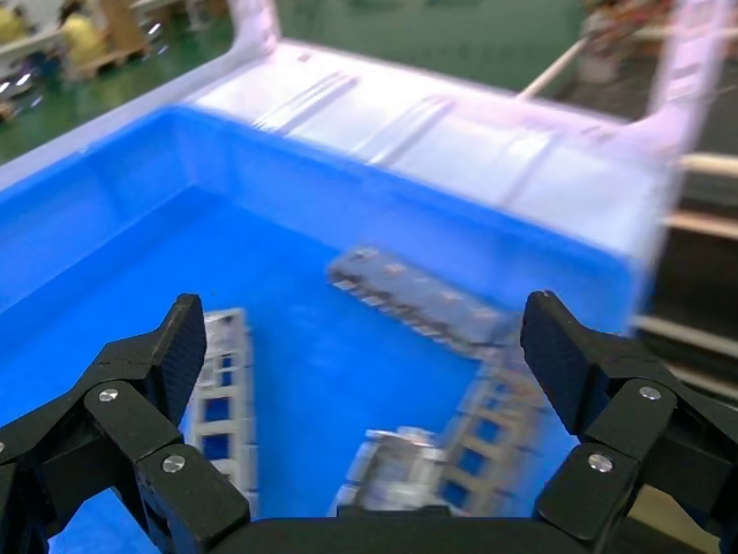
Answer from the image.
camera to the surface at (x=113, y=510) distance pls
Approximately 23.5 centimeters.
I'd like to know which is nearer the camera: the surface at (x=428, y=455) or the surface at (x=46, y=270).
Looks like the surface at (x=428, y=455).
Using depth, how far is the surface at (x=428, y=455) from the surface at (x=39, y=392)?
I get 22.8 centimeters.
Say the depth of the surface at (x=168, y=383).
Depth: 12.1 centimeters.
